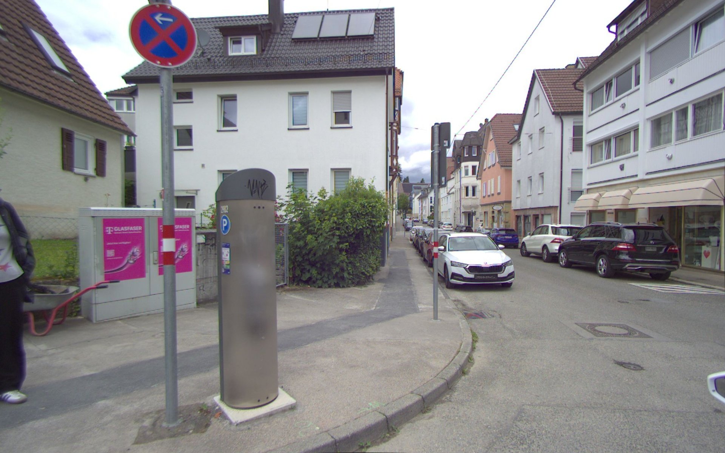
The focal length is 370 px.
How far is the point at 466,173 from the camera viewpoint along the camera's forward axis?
59.6 meters

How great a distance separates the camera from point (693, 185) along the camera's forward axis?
12343 millimetres

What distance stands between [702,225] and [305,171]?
14.9 meters

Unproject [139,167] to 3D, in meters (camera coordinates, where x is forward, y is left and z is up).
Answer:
(15.77, 9.58, 2.54)

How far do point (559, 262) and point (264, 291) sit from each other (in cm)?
1242

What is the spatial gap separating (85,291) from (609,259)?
525 inches

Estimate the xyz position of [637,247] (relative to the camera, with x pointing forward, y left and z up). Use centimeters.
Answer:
(1100, -806, -50)

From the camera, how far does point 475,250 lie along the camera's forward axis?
1014cm

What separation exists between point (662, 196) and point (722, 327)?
9.82 metres

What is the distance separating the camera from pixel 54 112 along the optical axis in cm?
1011

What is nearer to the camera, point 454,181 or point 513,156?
point 513,156

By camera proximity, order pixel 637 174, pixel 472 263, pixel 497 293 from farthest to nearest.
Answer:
1. pixel 637 174
2. pixel 472 263
3. pixel 497 293

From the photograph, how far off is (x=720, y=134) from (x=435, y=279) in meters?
10.4

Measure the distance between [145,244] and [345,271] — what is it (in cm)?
530

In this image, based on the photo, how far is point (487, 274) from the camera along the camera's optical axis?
380 inches

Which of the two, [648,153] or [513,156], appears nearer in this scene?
[648,153]

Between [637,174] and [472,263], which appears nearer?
[472,263]

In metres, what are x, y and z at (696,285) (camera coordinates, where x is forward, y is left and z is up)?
(10.25, -9.12, -1.50)

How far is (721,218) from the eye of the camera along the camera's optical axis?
12.0m

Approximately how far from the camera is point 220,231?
112 inches

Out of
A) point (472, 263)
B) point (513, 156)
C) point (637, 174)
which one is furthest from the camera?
point (513, 156)

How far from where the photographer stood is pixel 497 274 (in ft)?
31.8

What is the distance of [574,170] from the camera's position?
25.7 meters
